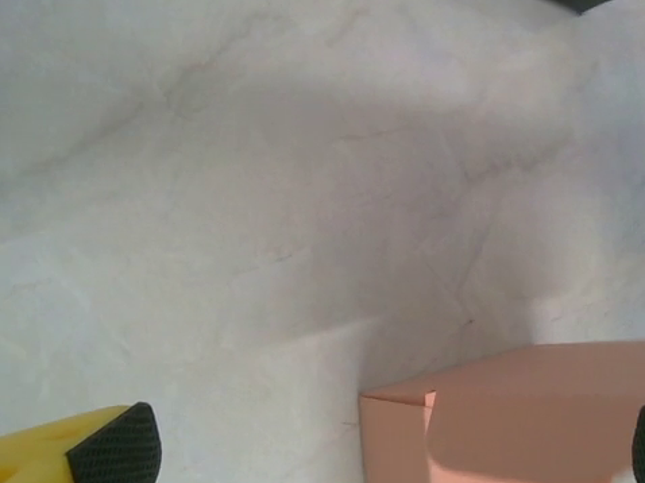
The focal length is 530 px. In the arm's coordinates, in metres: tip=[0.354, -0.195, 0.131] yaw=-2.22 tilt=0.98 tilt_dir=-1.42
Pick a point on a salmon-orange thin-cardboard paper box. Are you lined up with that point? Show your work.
Salmon-orange thin-cardboard paper box: at (494, 456)
Where the gripper would land, going straight down: (140, 391)
Gap right in the image: about 0.092 m
Gap up in the image: about -0.023 m
Image right, in the arm's axes = (cos(yaw), sin(yaw)) = (cos(-2.22), sin(-2.22)) = (-0.605, -0.797)
Image up, in the arm's axes = (-sin(yaw), cos(yaw)) = (0.797, -0.605)
Move = gap right * image right + gap up * image up = 0.092 * (-0.605, -0.797) + (-0.023) * (0.797, -0.605) = (-0.074, -0.059) m
New position = tip + move = (0.354, -0.195) + (-0.074, -0.059) = (0.280, -0.254) m
Distance to move = sqrt((-0.074)^2 + (-0.059)^2) = 0.095 m
Lined up (within 0.02 m)? 0.095 >= 0.02, so no
